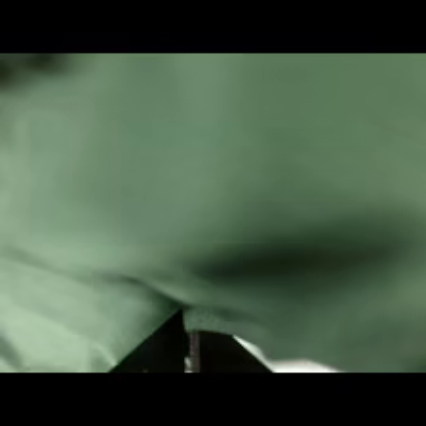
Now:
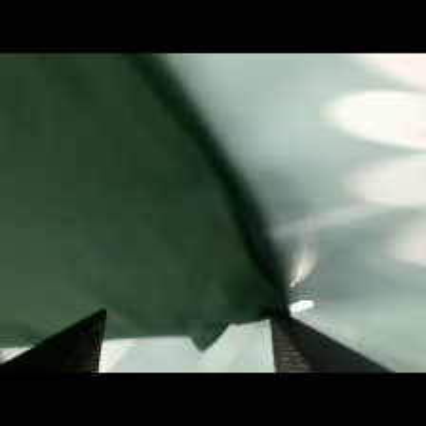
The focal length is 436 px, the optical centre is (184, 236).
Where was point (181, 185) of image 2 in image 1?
out of view
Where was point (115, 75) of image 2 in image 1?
out of view
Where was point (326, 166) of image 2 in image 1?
out of view
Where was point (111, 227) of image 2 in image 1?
out of view
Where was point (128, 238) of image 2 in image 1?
out of view
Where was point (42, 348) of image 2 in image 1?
on the gripper
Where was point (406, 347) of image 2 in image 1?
out of view
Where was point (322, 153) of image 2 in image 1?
out of view
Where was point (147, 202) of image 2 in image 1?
out of view
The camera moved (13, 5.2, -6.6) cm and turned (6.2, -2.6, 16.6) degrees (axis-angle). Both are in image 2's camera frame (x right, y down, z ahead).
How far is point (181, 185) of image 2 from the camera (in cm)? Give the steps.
In image 1: out of view, so can't triangulate
Depth by eye ~ 17.4 cm
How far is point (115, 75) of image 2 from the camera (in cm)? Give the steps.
In image 1: out of view, so can't triangulate
Depth by eye ~ 15.8 cm
